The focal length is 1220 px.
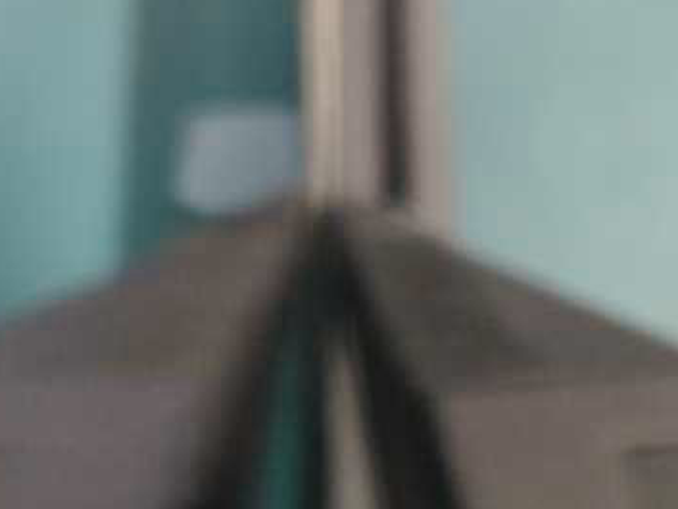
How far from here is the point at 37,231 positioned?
143 millimetres

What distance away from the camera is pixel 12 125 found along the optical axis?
0.684ft

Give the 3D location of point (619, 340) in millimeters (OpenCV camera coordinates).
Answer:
(18, 6, 81)

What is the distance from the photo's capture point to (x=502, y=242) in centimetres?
23.0

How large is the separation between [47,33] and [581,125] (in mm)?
105

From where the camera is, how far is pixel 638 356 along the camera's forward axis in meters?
0.078

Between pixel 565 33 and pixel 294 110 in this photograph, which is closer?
pixel 294 110

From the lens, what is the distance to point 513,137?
238mm

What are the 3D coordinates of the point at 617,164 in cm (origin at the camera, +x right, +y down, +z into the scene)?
(5.5, -1.8, 24.3)

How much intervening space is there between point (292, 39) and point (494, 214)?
1.98 inches

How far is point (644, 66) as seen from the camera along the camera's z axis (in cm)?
25.3

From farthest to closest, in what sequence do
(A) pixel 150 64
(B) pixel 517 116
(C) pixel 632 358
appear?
(B) pixel 517 116
(A) pixel 150 64
(C) pixel 632 358

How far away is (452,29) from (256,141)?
0.161 feet

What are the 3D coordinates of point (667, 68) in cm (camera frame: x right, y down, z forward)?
(6.8, -3.9, 25.4)

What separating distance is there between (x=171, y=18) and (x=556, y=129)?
78 millimetres

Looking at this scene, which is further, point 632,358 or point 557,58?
point 557,58

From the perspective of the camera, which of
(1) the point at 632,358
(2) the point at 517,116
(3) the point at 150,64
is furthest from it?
(2) the point at 517,116

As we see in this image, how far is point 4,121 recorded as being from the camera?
20.8cm

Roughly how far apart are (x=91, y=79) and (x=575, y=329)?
0.489 feet

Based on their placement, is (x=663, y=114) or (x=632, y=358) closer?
(x=632, y=358)

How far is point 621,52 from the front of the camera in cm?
25.2

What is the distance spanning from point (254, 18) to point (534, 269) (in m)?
0.071

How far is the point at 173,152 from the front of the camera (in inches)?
8.49
